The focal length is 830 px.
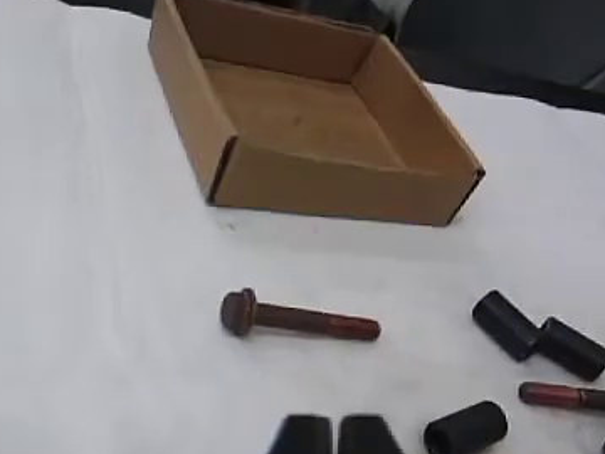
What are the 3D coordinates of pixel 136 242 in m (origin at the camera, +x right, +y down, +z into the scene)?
(-0.073, 0.007, 0.367)

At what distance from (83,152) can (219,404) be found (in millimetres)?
158

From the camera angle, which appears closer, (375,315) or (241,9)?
(375,315)

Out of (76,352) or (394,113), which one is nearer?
(76,352)

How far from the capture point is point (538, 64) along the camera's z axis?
105.4cm

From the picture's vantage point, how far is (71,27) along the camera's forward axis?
494mm

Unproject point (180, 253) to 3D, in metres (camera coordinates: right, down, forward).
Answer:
(-0.054, 0.012, 0.372)

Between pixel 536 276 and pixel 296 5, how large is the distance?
174.7 centimetres

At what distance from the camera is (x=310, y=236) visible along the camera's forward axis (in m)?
0.417

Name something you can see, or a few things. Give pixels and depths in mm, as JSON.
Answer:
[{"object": "open cardboard box", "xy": [310, 111], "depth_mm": 520}]

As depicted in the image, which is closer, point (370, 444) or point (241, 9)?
point (370, 444)

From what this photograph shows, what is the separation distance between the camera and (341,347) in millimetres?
361

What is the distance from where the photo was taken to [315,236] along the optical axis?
0.419 metres

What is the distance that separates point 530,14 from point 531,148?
563 millimetres

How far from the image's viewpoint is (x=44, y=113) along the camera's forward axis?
418 millimetres

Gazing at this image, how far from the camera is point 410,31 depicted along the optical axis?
4.336 feet

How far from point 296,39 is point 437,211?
15.8cm

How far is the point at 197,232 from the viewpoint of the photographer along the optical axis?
387mm
